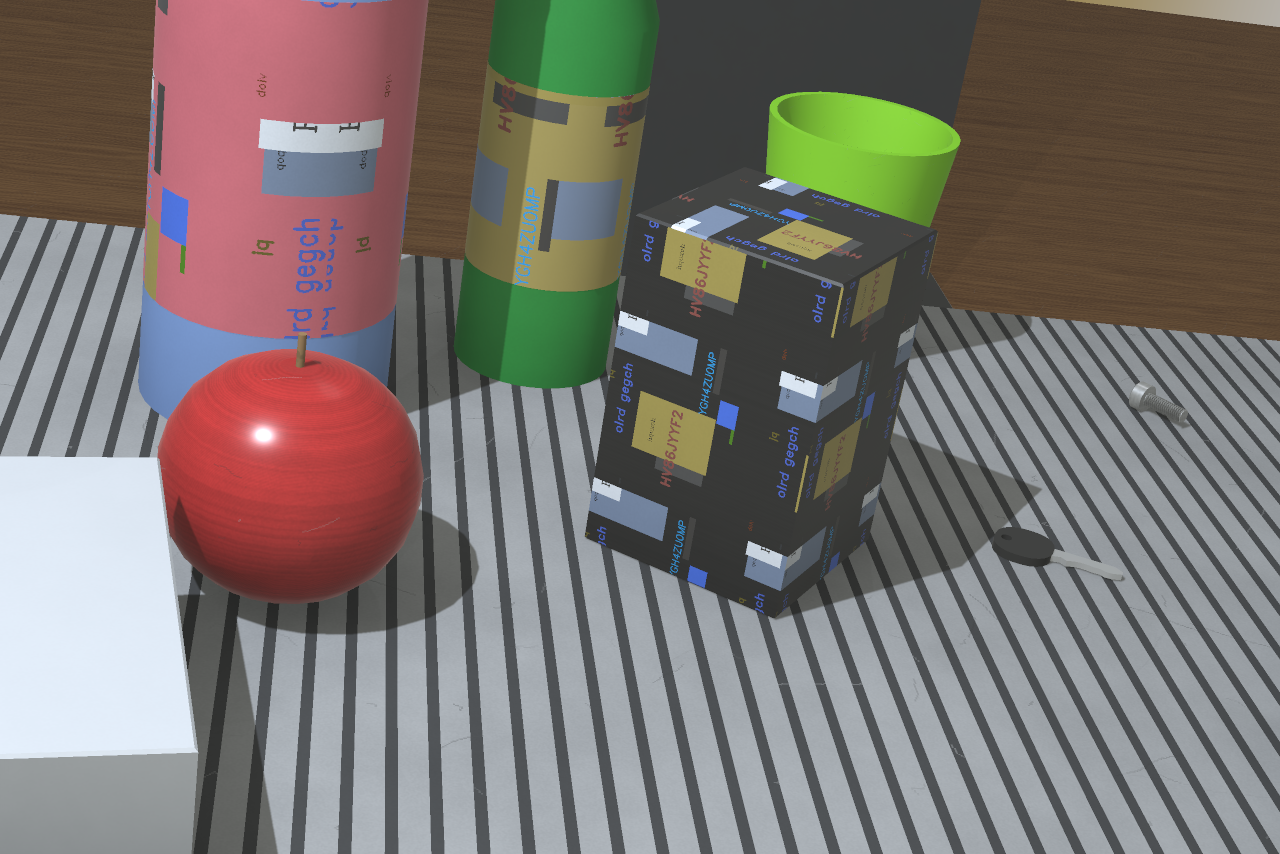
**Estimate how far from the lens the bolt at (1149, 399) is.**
It's 83.4 centimetres away.

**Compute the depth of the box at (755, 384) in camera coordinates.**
Close to 62.0 centimetres.

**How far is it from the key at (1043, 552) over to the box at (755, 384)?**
Straight line: 14.6 centimetres.

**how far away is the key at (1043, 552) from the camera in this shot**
It's roughly 70.6 centimetres from the lens.

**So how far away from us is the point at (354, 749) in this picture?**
54.9 centimetres.

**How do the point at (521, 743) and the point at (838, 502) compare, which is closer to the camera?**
Closer: the point at (521, 743)

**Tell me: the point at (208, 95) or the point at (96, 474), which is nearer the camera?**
The point at (96, 474), by the look of it.

